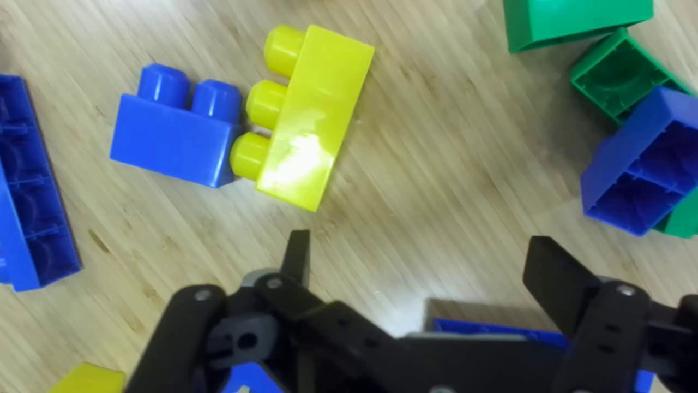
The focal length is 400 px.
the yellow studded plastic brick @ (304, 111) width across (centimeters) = 5.8
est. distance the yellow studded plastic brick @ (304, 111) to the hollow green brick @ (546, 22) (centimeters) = 13.7
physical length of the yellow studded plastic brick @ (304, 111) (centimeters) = 9.5
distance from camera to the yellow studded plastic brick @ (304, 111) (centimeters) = 22.1
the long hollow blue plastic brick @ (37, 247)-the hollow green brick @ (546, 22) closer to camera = hollow green brick
